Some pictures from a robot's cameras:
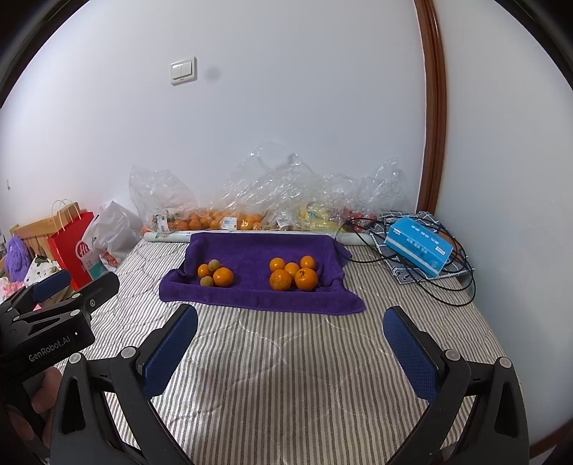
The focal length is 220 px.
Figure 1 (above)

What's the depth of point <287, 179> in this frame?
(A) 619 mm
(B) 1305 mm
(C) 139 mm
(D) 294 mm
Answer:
(A) 619 mm
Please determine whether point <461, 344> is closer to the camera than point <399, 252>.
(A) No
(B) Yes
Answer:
(B) Yes
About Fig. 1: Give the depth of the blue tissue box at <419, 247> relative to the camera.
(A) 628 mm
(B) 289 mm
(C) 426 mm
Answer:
(C) 426 mm
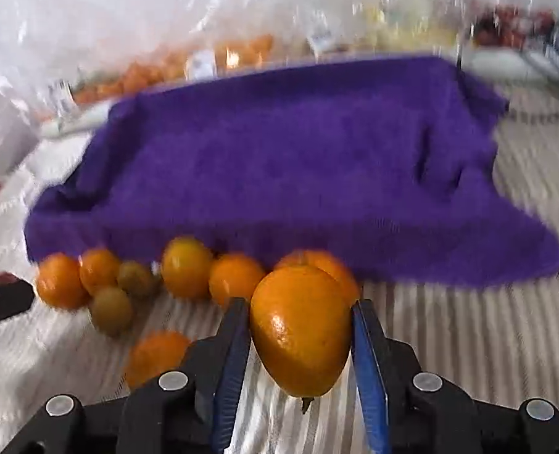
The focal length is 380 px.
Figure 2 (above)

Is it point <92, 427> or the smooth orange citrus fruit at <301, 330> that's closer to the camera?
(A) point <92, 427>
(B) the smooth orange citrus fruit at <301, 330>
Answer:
(A) point <92, 427>
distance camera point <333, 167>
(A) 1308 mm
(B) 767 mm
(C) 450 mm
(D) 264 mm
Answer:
(D) 264 mm
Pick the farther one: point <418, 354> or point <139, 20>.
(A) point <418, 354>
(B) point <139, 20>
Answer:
(B) point <139, 20>
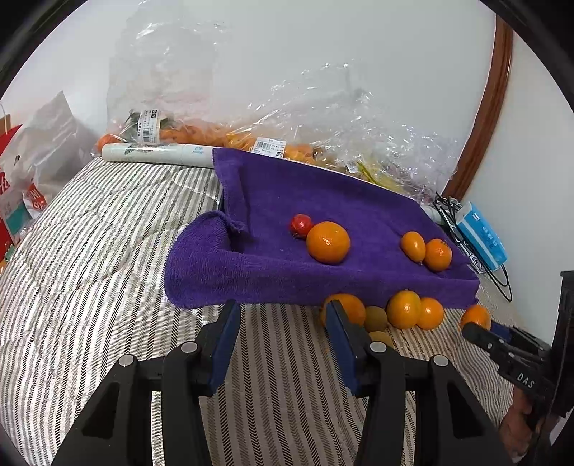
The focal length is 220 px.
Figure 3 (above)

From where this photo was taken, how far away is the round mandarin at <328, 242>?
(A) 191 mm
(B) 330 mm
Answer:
(A) 191 mm
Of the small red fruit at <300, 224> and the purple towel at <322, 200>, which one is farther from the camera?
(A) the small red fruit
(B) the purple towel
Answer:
(B) the purple towel
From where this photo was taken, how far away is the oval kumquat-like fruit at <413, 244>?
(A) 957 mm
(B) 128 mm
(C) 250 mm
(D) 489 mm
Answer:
(C) 250 mm
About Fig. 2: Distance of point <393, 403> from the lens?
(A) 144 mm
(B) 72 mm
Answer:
(B) 72 mm
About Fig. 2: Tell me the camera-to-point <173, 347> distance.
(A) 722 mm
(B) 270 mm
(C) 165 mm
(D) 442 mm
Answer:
(C) 165 mm
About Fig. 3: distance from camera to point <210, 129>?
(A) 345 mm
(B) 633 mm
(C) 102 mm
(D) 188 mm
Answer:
(A) 345 mm
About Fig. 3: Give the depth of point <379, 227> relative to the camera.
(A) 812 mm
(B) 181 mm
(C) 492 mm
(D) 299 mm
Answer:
(D) 299 mm
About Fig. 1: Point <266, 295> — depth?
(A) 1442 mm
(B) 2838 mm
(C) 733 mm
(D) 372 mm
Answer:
(D) 372 mm
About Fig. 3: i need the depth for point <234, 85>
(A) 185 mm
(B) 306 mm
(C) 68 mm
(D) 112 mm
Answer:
(B) 306 mm
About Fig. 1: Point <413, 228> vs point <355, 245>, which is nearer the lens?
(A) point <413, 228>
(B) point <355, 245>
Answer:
(A) point <413, 228>
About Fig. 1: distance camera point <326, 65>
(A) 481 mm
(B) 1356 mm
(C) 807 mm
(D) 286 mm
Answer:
(A) 481 mm
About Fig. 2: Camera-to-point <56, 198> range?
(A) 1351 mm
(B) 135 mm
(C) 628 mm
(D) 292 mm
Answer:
(D) 292 mm
